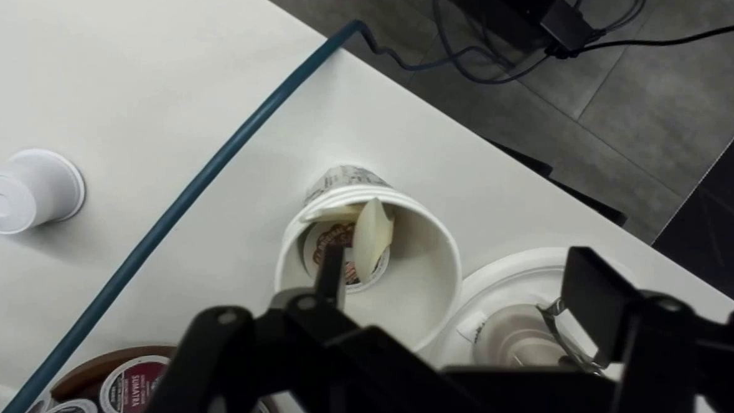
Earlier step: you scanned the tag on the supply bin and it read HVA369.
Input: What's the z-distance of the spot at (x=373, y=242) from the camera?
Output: 192mm
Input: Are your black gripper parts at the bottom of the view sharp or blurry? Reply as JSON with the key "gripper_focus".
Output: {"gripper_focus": "blurry"}
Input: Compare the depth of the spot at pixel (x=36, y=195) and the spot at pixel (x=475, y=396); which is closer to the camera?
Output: the spot at pixel (x=475, y=396)
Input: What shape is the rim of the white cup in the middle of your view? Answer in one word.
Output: Round
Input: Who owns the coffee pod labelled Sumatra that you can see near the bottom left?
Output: I can't tell who owns it from the photo.
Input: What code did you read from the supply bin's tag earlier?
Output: The supply bin's tag read HVA369.
